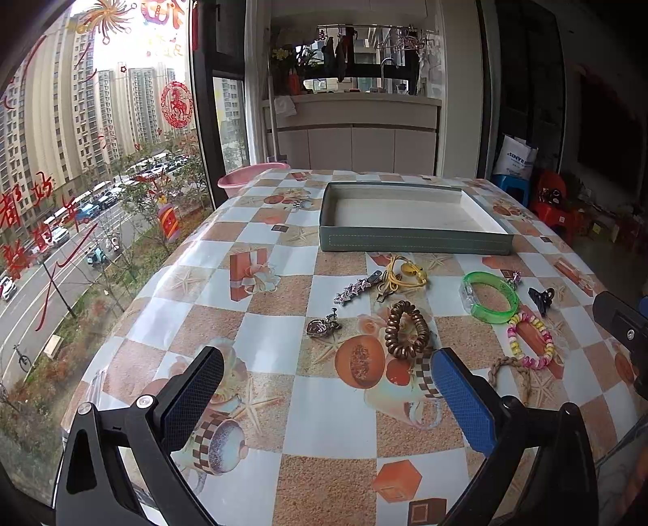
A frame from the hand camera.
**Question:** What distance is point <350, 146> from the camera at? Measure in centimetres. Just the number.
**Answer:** 150.2

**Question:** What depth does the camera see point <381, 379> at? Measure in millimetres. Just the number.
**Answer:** 181

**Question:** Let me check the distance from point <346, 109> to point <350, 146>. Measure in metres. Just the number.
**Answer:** 0.261

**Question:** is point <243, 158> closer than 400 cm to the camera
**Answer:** yes

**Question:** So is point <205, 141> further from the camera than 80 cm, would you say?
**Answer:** yes

